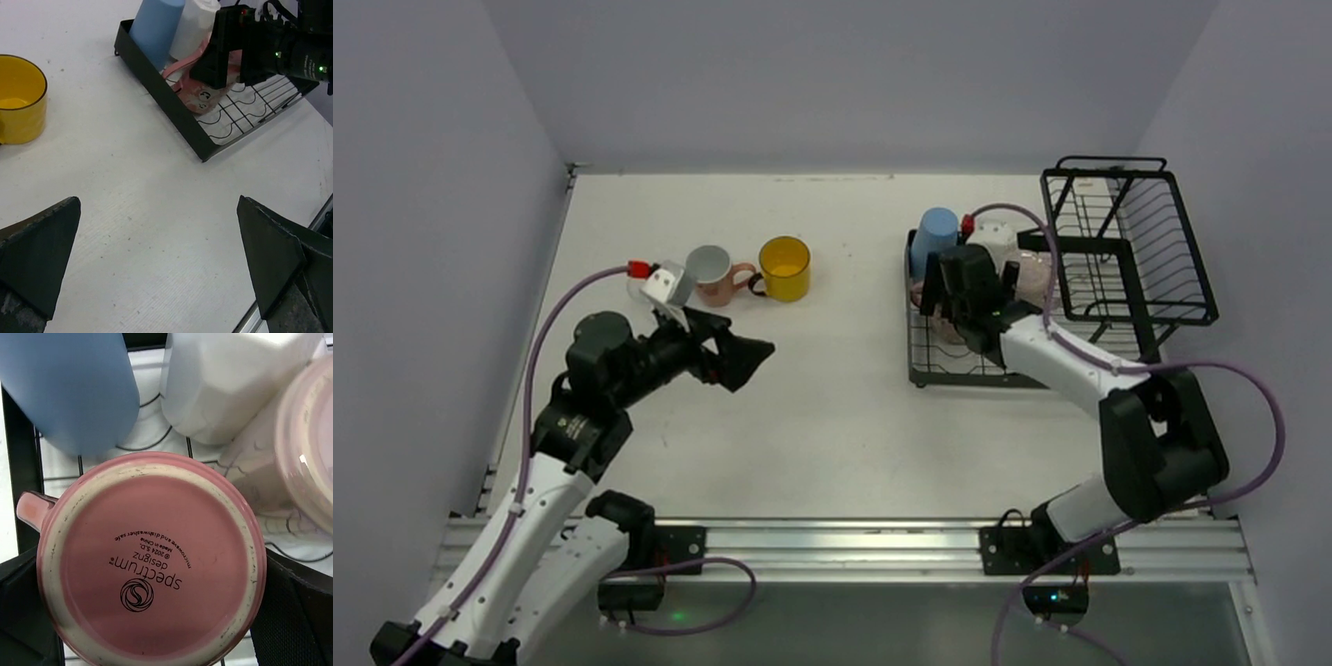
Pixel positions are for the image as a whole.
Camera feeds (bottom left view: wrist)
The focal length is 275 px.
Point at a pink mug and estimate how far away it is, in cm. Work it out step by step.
Location: (151, 562)
Endpoints: (43, 597), (261, 532)
Size in the image = sqrt((261 - 43)^2 + (597 - 532)^2) = 227 px
Real size ≈ 7.8 cm
Depth = focal length * real size / size in the image = 275 * 7.8 / 227 = 9.4 cm
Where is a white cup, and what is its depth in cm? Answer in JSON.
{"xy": [231, 381], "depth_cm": 13.5}
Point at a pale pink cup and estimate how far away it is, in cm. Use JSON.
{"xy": [328, 443], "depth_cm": 10.0}
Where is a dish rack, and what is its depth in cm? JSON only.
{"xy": [18, 457], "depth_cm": 18.5}
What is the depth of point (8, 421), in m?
0.179
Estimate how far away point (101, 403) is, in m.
0.155
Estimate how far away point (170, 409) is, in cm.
20.5
